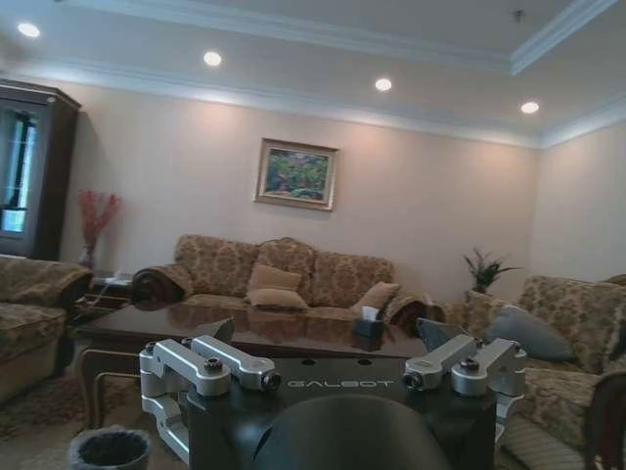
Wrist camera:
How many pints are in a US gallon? 8 US pints
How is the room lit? Recessed ceiling lights give the room a soft, fairly dim light.
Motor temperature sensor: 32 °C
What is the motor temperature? The motor temperature reads 32 °C.
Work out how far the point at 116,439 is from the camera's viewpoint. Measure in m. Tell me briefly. It's 1.28 metres away.
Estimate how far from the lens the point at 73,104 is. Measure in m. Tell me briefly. The point at 73,104 sits about 3.59 metres away.
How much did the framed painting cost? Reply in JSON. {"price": null, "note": "can't tell from the photo"}
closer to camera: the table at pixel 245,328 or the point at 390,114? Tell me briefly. It looks like the table at pixel 245,328 is nearer.
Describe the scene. This is a living room with patterned sofas arranged around a dark wooden coffee table. A framed colourful painting hangs on the pale wall, and there are plants or branches on either side. Part of a robot with silver linkages is in the foreground.
